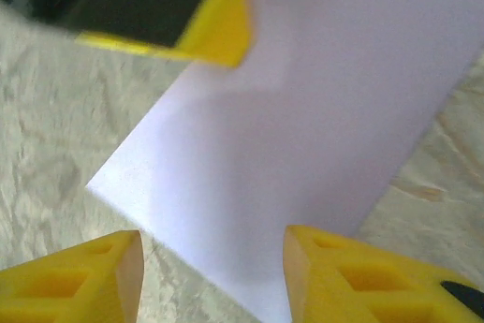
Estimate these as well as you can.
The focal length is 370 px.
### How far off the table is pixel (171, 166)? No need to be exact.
44mm

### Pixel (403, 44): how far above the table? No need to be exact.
19mm

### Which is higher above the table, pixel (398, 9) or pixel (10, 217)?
pixel (398, 9)

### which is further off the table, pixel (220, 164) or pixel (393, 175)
pixel (220, 164)

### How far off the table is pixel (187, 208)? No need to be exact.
35mm

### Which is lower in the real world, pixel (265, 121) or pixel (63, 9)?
pixel (265, 121)

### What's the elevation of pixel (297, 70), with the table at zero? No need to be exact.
35mm

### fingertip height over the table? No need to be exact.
78mm

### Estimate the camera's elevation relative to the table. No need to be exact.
174mm

